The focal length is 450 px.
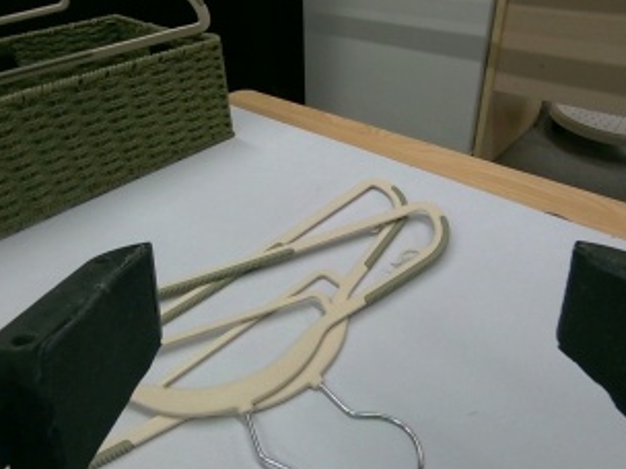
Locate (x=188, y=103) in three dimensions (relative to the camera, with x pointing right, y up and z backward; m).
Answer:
(-0.140, 0.148, -0.505)

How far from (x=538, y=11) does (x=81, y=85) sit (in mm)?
1282

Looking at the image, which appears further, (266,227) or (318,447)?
(266,227)

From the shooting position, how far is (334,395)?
26.5 cm

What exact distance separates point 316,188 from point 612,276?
384 mm

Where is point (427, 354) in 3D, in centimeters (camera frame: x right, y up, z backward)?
(7.3, -7.7, -28.6)

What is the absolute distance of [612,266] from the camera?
0.262ft

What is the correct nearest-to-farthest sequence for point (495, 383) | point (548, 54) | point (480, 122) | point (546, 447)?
1. point (546, 447)
2. point (495, 383)
3. point (548, 54)
4. point (480, 122)

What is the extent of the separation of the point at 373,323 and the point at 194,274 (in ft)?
0.48

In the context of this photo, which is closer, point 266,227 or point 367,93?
point 266,227

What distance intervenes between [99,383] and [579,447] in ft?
0.83

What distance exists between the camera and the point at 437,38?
1426 millimetres

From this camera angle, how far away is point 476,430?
0.24 meters

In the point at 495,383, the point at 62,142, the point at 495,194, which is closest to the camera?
the point at 495,383

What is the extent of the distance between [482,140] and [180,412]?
150.4 centimetres

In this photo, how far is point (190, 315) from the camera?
1.073ft

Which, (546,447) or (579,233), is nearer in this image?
(546,447)

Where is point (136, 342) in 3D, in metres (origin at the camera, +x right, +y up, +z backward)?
(-0.032, -0.020, -0.082)

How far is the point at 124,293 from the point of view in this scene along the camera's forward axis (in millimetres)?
78

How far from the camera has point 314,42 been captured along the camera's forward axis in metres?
1.73

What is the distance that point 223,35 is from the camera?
1.37 m

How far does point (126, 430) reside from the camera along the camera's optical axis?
0.25 m

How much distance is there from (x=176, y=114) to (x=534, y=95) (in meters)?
1.23
